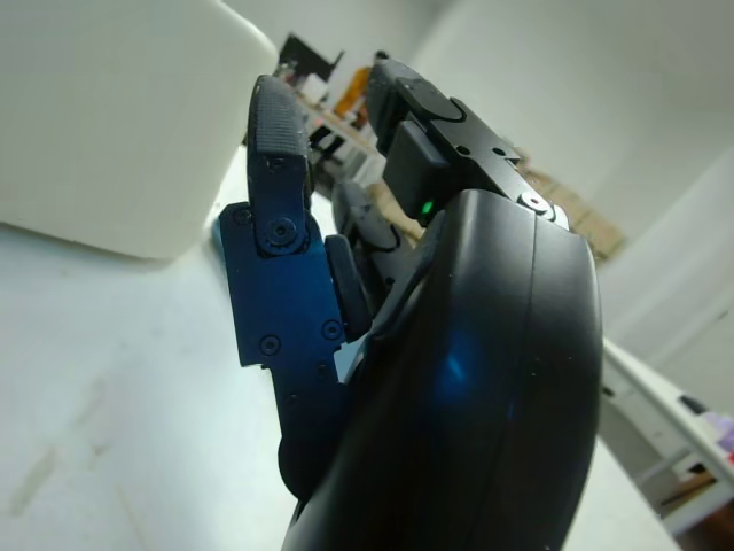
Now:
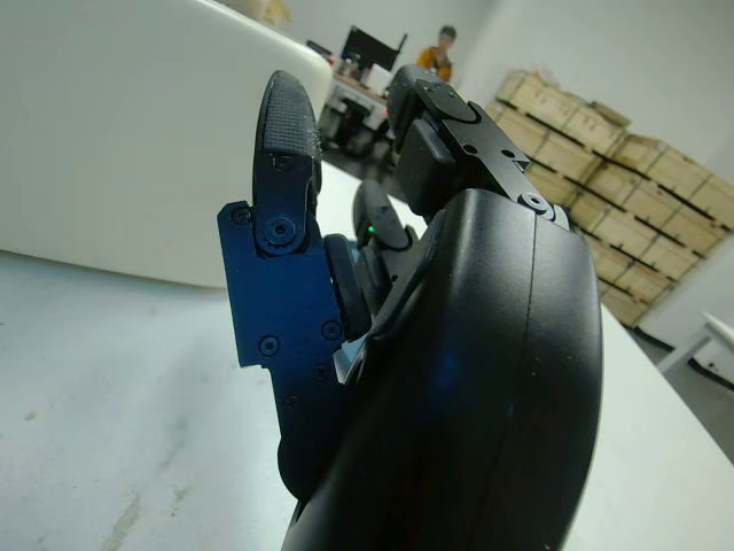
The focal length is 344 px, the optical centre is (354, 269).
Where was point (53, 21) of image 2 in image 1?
out of view
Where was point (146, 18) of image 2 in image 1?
out of view
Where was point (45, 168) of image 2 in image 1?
out of view
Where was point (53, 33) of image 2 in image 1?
out of view
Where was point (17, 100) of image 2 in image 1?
out of view
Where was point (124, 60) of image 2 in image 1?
out of view
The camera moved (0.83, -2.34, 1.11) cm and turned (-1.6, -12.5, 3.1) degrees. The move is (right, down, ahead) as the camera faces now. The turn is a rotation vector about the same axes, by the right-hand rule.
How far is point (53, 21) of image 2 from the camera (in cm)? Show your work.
Same point in image 1: out of view, so can't triangulate
Depth: about 13.5 cm
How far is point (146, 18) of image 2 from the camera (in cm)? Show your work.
Same point in image 1: out of view, so can't triangulate
Depth: about 14.4 cm
